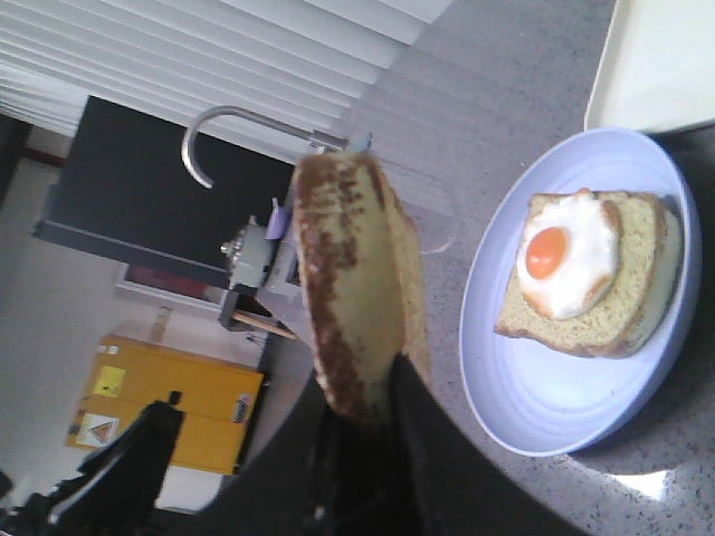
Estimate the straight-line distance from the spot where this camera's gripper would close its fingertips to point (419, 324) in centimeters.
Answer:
2.2

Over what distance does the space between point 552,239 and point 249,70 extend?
49.85 inches

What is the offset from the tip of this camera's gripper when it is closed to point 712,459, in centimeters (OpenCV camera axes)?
(16.7, 6.5, 14.6)

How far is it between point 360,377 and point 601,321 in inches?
10.70

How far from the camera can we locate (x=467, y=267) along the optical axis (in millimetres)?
560

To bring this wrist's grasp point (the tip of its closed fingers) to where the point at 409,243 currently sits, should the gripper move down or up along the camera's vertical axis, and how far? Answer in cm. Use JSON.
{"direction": "up", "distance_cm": 3.4}

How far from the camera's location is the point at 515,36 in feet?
2.026

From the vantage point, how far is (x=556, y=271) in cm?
35.7

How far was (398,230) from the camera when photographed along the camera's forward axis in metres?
0.106

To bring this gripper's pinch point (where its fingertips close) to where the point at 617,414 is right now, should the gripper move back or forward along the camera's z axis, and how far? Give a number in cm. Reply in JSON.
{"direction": "forward", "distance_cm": 16.8}

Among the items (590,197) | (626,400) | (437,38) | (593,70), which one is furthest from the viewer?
(437,38)

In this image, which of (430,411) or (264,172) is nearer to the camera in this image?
(430,411)

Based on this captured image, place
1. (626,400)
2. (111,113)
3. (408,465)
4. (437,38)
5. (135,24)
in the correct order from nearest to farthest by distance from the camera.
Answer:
(408,465) → (626,400) → (437,38) → (135,24) → (111,113)

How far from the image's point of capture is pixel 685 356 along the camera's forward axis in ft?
0.958

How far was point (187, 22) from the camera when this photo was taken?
1.282 m

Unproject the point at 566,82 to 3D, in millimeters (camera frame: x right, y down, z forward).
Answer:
(187, -152, 487)

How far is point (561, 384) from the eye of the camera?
0.369 metres

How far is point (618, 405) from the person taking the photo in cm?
31.0

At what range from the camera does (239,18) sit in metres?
1.189

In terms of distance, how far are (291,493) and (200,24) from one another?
137.5 centimetres

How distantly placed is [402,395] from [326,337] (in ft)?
0.055

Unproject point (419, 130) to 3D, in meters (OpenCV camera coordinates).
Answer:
(0.100, -0.191, 0.840)

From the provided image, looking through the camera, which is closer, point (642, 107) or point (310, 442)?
point (310, 442)

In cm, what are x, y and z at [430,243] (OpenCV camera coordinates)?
(9.3, -1.3, 66.3)

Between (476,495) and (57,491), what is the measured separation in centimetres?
40.5

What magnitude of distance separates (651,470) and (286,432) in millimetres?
277

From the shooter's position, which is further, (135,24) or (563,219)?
(135,24)
